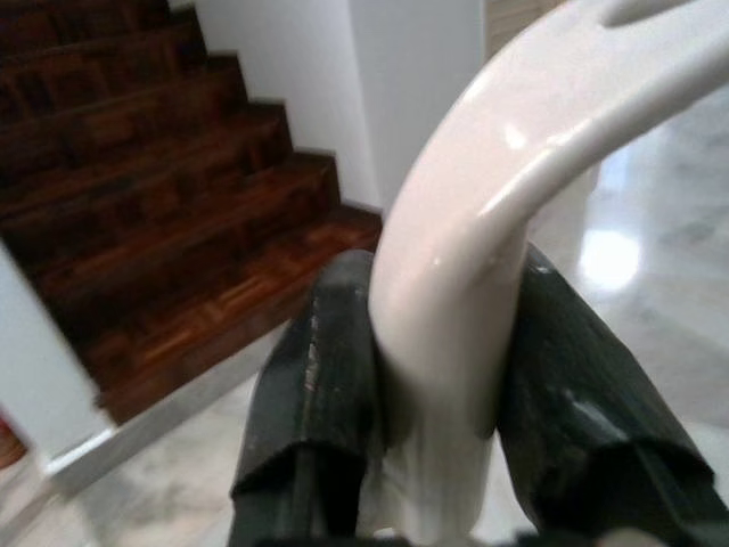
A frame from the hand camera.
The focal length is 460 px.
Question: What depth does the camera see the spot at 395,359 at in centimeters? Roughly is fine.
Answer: Roughly 6 cm.

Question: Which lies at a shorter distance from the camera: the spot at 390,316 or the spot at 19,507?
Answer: Closer: the spot at 390,316

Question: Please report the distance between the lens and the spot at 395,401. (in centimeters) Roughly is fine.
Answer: That's 7 cm.

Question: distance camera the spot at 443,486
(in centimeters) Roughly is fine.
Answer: Depth: 8 cm.

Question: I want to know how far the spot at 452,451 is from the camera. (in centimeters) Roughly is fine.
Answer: That's 7 cm.

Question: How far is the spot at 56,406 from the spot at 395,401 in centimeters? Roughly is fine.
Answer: approx 109 cm

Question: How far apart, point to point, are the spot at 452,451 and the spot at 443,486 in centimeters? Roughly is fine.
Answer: About 1 cm, straight-line.

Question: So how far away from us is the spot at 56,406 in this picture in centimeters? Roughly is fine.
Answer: 92 cm from the camera.

